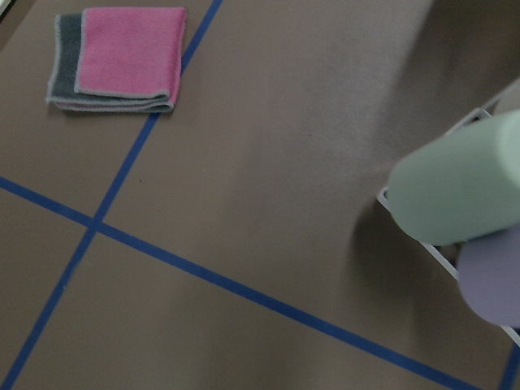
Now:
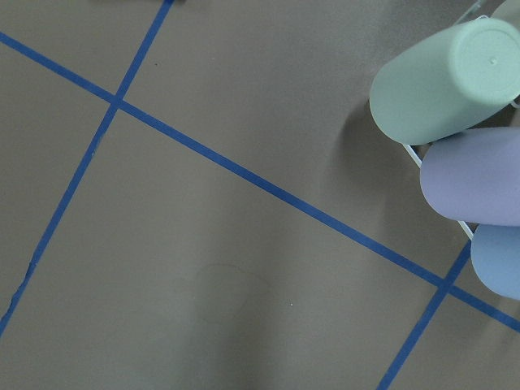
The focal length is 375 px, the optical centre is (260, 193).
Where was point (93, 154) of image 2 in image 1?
[64, 288]
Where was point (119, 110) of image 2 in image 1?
[97, 233]
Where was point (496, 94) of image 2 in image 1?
out of view
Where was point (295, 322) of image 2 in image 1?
out of view
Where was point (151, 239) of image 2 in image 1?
out of view
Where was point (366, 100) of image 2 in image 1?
[375, 200]
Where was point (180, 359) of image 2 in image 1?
out of view
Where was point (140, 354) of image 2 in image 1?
out of view
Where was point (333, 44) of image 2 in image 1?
[329, 146]
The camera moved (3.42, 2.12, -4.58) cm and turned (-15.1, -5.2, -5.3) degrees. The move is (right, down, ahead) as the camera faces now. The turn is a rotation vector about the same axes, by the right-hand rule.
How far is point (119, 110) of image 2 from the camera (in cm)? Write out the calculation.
Same point in image 1: (97, 233)
Lens distortion: small
Corrected for the turn = (97, 233) rotated by (15.1, 5.2, 5.3) degrees = (136, 120)
Parallax in x = 136 - 119 = 17 px
Pixels from centre = 136 - 260 = -124 px
Depth = (focal length * move right - pixels from centre * move ahead) / parallax = (375 * 3.42 - (-124) * (-4.58)) / 17 = (1282.5 - 567.92) / 17 = 714.58 / 17 = 42.0 cm
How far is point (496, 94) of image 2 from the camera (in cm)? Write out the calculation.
Same point in image 1: out of view, so can't triangulate
Depth ≈ 22.6 cm
